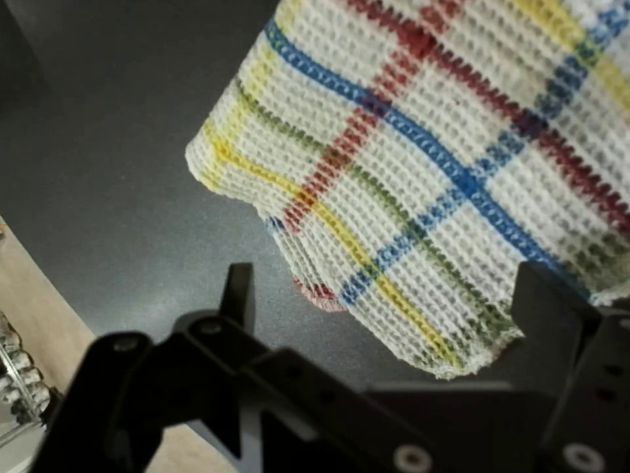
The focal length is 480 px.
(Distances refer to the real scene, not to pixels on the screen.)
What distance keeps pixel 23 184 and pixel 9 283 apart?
3169 millimetres

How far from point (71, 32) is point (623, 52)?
0.957 feet

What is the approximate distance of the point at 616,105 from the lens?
5.11 inches

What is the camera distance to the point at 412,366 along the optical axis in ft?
0.733

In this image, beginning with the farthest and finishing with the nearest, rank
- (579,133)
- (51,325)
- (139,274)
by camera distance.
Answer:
(51,325) > (139,274) > (579,133)

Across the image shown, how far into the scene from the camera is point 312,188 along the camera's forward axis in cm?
20.8

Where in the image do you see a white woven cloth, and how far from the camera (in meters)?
(431, 144), 0.170 meters

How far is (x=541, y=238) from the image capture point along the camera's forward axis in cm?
15.9

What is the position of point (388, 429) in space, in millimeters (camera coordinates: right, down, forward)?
(11, 30, 75)

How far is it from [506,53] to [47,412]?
4021mm

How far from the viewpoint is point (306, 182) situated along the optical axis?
0.205 m

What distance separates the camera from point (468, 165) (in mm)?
165

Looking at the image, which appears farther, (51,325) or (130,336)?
(51,325)

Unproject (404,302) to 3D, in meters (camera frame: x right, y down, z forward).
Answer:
(0.038, 0.028, 0.207)

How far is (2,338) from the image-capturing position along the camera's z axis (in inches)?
134.59

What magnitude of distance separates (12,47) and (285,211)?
271 millimetres

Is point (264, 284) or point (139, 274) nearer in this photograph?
point (264, 284)

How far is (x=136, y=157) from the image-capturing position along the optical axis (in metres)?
0.300
